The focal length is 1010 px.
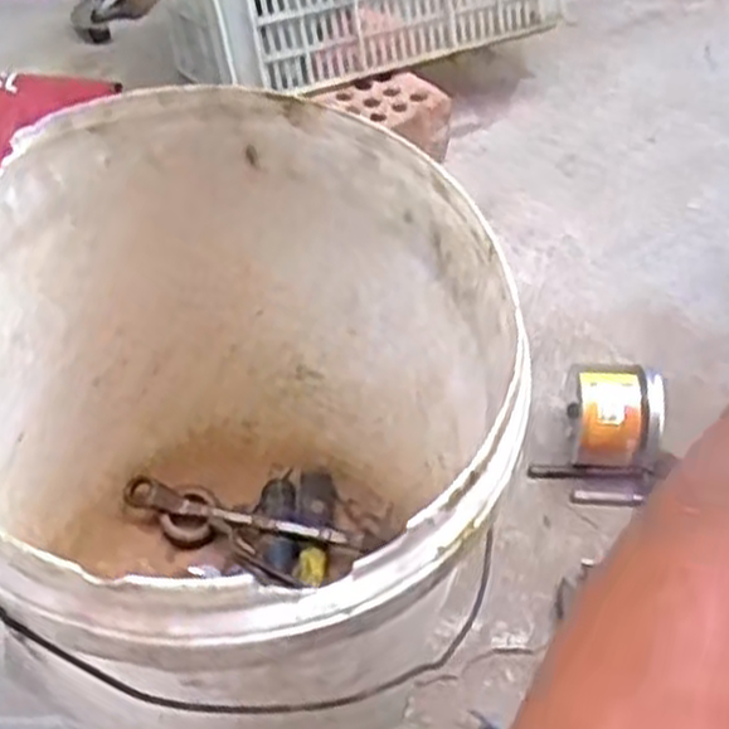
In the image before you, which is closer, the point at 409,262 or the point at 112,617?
the point at 112,617

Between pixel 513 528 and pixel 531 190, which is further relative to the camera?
pixel 531 190

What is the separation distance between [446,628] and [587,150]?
0.644 m

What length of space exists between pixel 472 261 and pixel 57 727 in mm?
311

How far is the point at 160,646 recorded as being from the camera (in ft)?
1.305

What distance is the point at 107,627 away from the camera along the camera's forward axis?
1.302 feet

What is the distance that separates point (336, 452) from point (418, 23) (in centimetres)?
58.3

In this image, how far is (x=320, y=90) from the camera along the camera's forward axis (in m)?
1.102

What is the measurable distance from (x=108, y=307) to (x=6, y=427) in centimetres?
9.9

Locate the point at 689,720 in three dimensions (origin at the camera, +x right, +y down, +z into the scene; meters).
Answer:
(0.066, 0.073, 0.210)

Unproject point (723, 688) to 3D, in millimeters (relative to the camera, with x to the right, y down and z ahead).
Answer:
(74, 67, 213)

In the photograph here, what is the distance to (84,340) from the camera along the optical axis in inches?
25.92

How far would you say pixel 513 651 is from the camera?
0.738 m

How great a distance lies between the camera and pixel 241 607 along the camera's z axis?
0.391 metres

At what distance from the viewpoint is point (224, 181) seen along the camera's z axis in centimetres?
60.9

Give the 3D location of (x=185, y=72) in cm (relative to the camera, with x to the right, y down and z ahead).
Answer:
(-21.7, -35.5, 121.1)

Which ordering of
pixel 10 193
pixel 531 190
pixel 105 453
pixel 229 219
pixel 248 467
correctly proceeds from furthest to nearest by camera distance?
pixel 531 190 → pixel 248 467 → pixel 105 453 → pixel 229 219 → pixel 10 193

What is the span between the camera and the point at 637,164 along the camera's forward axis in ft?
3.748

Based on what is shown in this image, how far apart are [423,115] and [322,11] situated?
0.158 meters

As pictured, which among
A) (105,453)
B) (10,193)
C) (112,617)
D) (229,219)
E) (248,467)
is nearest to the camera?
(112,617)

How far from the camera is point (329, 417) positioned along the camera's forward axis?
764mm

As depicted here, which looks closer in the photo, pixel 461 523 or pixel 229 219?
pixel 461 523

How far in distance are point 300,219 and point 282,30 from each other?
20.92 inches
